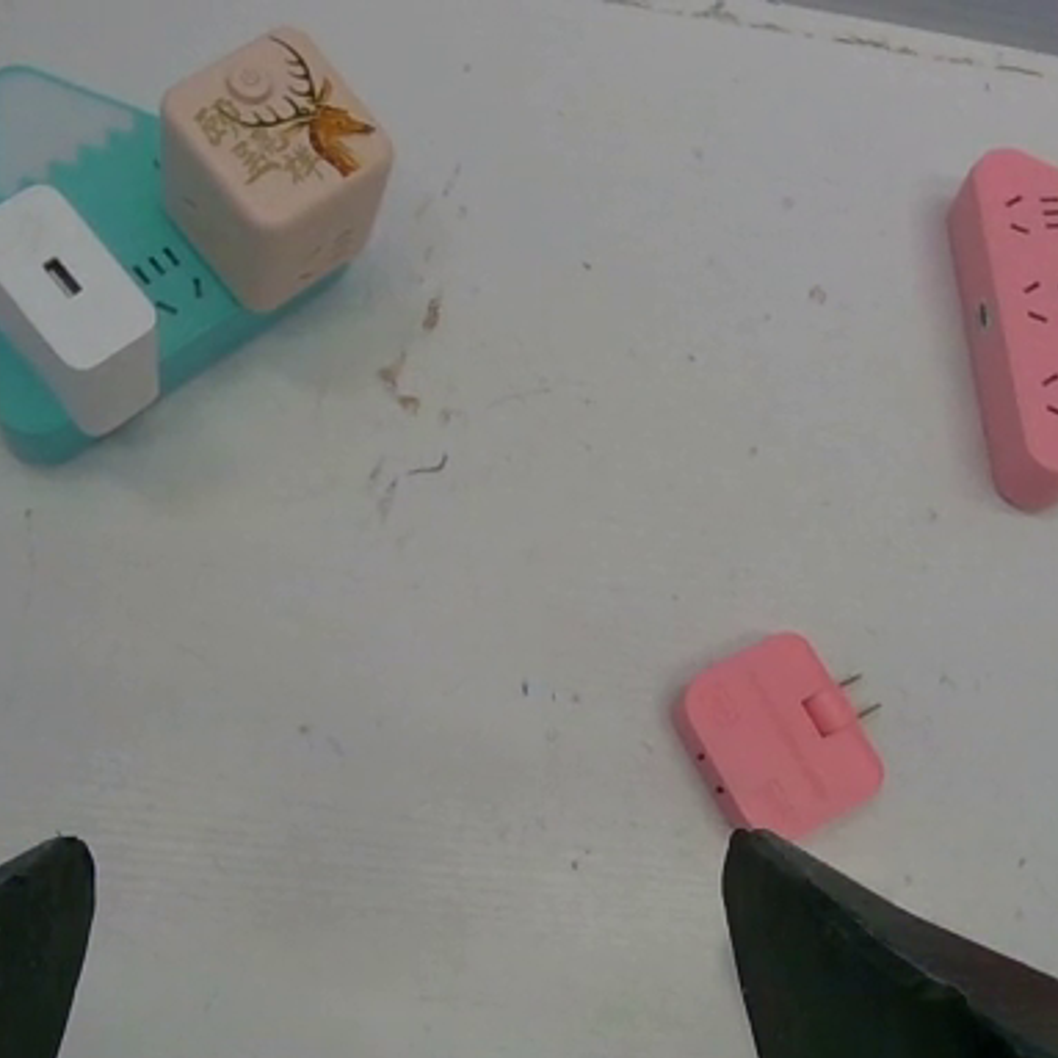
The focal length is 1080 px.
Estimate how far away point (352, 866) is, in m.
0.35
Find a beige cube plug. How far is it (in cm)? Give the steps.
Pixel: (277, 158)
Endpoints: (201, 73), (344, 263)
Apparent size = sqrt((344 - 201)^2 + (263 - 73)^2) = 238 px
Actual size ≈ 7.2 cm
Distance = focal length * actual size / apparent size = 1080 * 7.2 / 238 = 32.7 cm
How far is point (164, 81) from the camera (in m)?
0.44
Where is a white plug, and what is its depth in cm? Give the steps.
Pixel: (62, 302)
Endpoints: (18, 347), (120, 266)
Apparent size = sqrt((120 - 18)^2 + (347 - 266)^2) = 130 px
Actual size ≈ 4.0 cm
Distance = focal length * actual size / apparent size = 1080 * 4.0 / 130 = 33.2 cm
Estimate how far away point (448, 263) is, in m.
0.43
